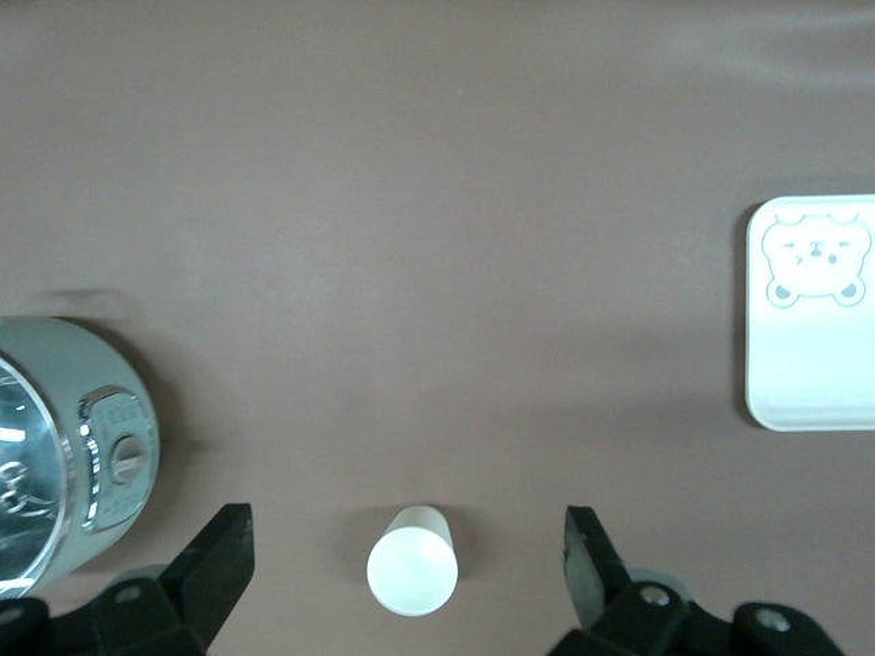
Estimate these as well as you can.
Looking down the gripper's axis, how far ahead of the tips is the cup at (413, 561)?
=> 267 millimetres in the pointing direction.
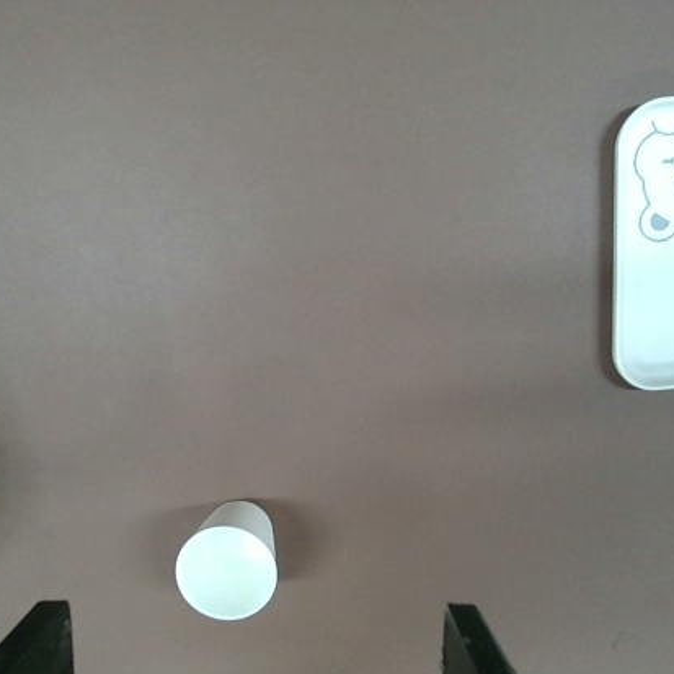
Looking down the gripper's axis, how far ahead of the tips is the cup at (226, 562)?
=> 301 millimetres in the pointing direction.
